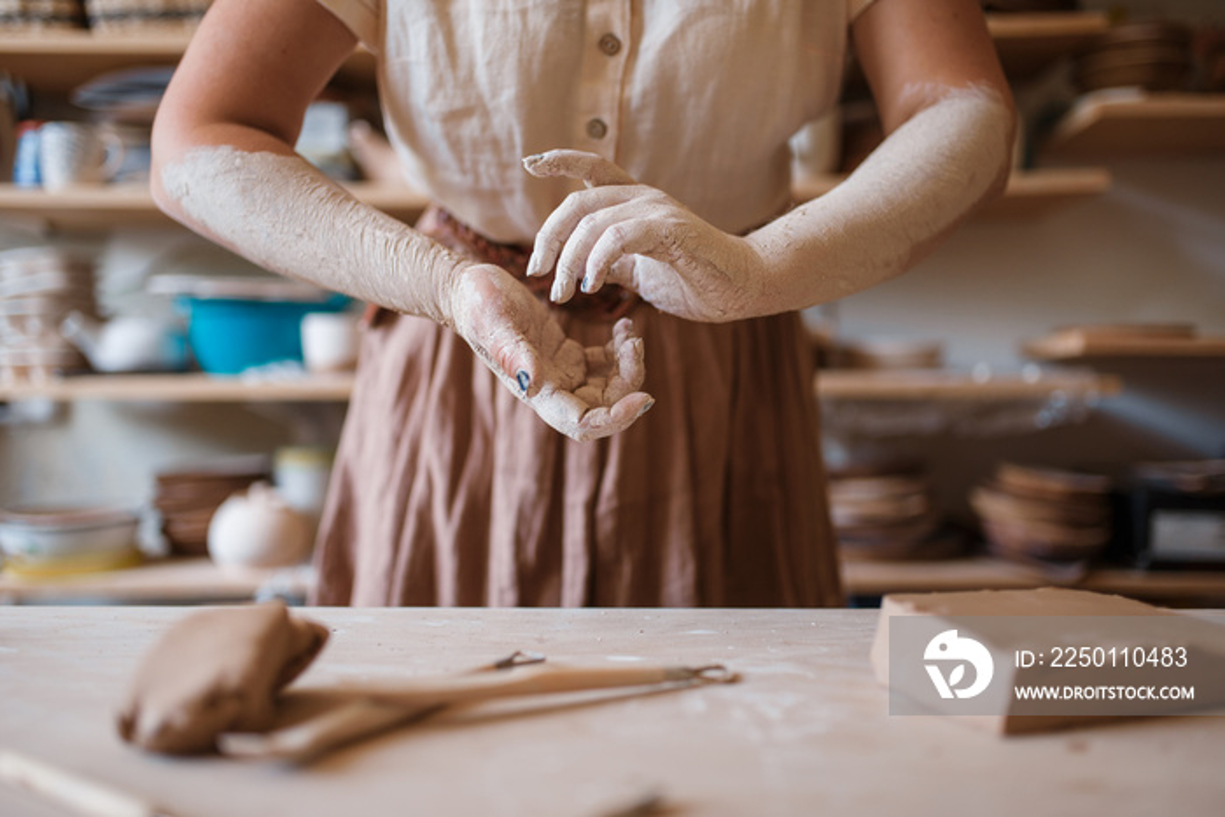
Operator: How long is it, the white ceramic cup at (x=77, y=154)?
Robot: ~0.111 m
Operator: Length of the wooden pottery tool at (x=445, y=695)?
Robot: ~0.264 m
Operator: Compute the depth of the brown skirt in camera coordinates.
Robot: ~0.809 m
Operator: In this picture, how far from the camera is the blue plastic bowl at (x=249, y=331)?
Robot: ~1.409 m
